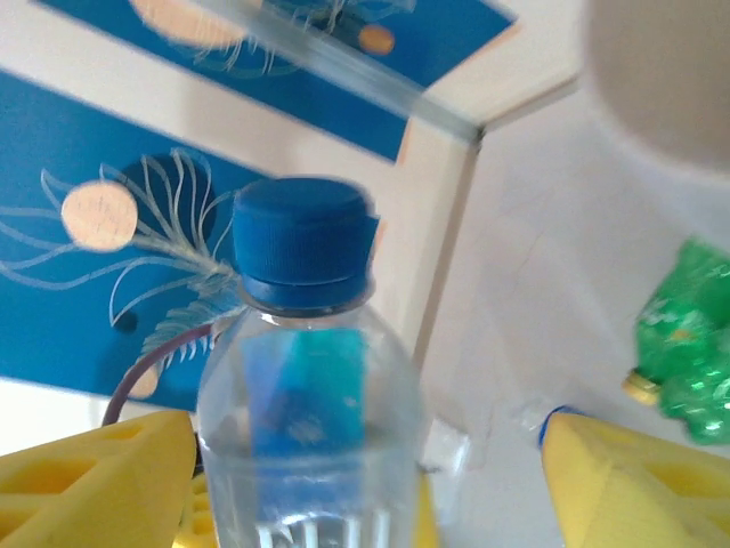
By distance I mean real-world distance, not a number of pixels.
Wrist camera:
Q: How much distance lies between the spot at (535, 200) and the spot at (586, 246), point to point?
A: around 5.4 in
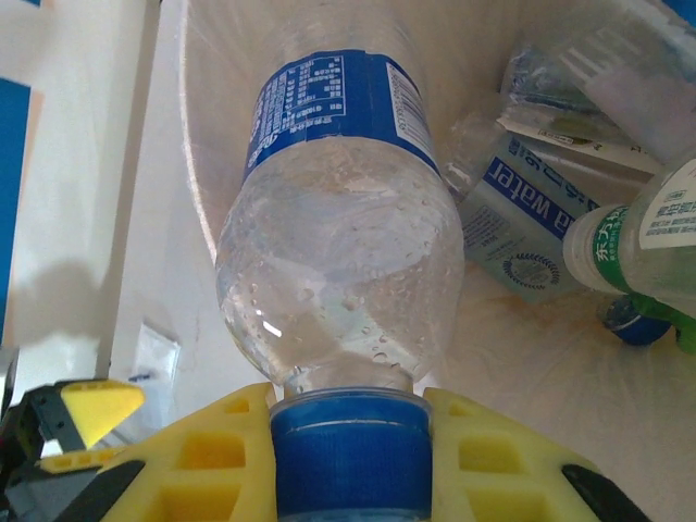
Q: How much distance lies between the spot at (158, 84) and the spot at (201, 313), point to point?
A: around 14.2 in
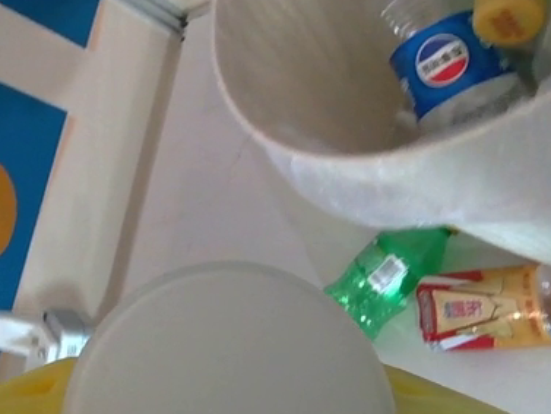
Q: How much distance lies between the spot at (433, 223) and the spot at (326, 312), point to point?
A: around 8.2 in
